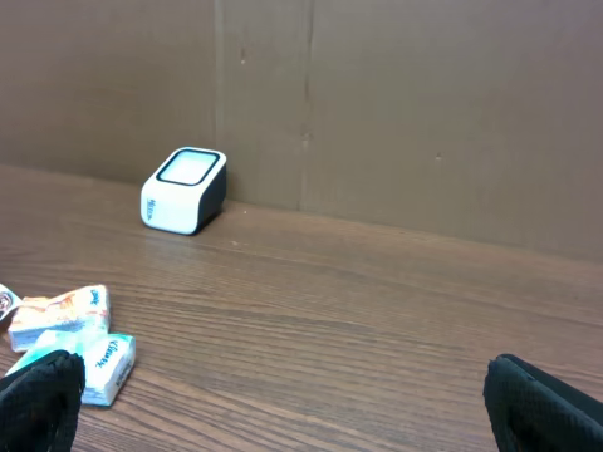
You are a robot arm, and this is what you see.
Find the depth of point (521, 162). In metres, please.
roughly 0.539 metres
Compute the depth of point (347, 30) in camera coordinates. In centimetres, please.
roughly 53.4 centimetres
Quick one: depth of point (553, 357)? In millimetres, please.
roughly 379 millimetres
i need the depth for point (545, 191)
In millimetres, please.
roughly 545 millimetres
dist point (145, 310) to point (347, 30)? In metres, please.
roughly 0.425 metres
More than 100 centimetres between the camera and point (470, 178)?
nope
